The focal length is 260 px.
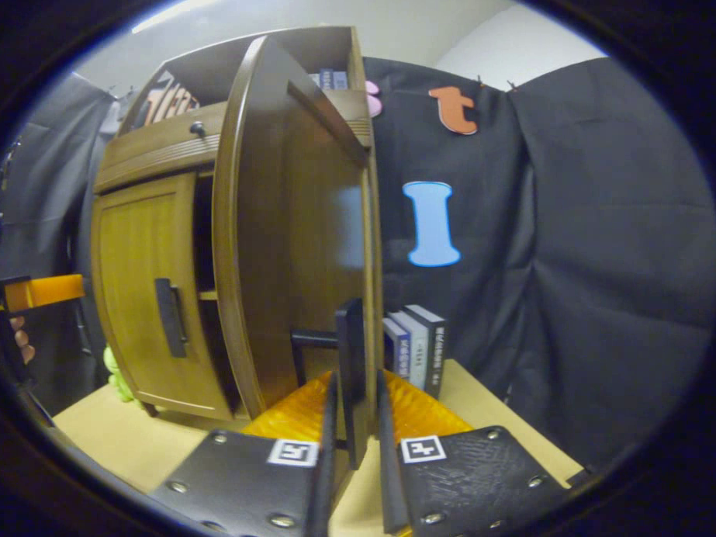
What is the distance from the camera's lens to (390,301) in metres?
0.75

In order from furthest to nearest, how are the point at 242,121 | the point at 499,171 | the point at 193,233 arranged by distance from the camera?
the point at 499,171 > the point at 193,233 > the point at 242,121

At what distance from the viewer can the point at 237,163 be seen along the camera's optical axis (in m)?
0.12

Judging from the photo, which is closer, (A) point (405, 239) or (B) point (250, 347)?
(B) point (250, 347)

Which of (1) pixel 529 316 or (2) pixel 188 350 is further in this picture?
(1) pixel 529 316

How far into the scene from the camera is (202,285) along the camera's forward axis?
1.110 ft

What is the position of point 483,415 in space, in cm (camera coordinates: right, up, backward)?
(27.2, -35.6, -39.5)

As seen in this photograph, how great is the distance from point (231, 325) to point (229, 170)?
10.2 cm

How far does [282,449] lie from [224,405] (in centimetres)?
40.6

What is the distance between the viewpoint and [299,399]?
11.0cm

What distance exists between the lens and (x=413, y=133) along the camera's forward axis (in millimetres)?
726

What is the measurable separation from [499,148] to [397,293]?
725 millimetres

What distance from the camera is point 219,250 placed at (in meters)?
0.12

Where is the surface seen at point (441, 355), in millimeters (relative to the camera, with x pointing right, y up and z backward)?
(178, -208, -480)

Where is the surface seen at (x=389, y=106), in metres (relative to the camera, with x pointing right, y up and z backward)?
(0.119, 0.667, -0.719)

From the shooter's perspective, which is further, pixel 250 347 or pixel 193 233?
pixel 193 233

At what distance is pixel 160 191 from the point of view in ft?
0.95

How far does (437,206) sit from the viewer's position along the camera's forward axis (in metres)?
0.73

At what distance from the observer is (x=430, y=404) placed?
9.5cm

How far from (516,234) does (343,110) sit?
2.410 ft

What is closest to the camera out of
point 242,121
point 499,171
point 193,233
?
point 242,121

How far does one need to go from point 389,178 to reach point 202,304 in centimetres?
65.6

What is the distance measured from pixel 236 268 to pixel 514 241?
0.88 metres
